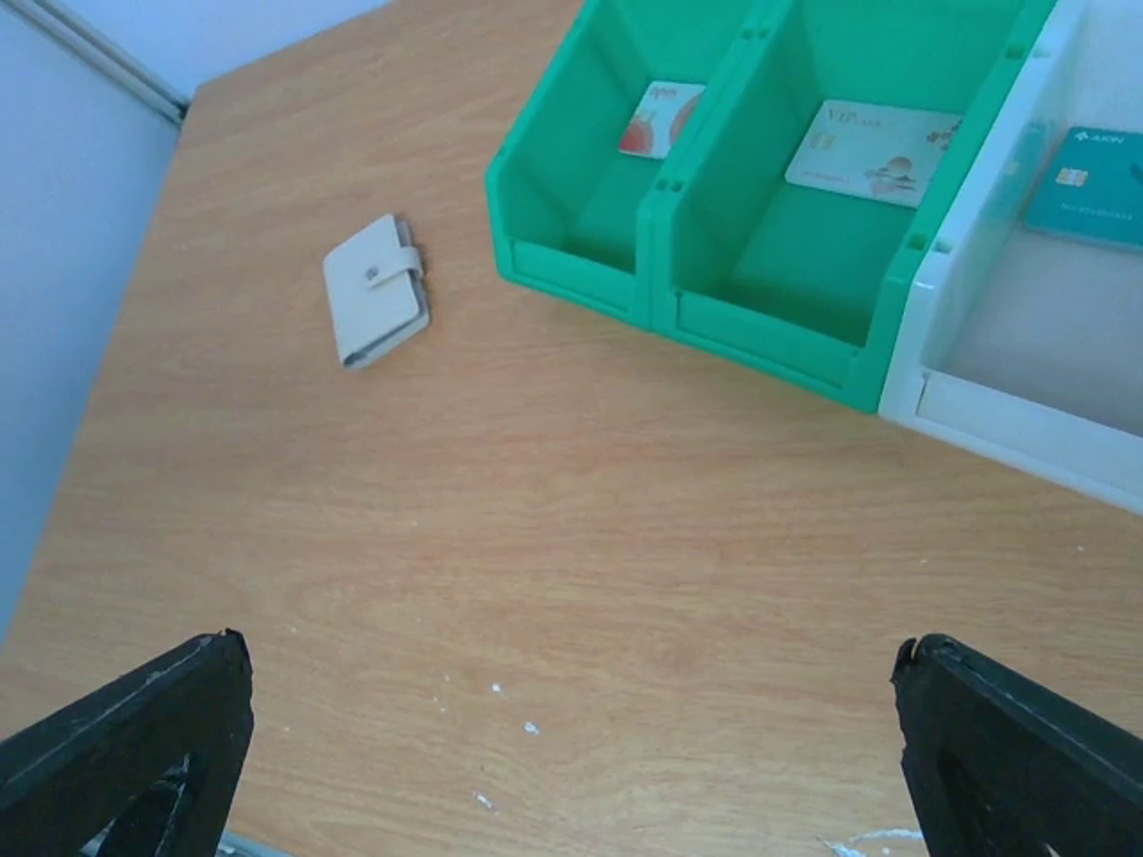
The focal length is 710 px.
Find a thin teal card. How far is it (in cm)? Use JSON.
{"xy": [1090, 197], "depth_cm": 29.8}
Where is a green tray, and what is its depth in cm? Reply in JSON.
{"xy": [783, 277], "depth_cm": 37.4}
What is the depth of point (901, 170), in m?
0.36
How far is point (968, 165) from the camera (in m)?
0.26
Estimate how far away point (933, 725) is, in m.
0.09
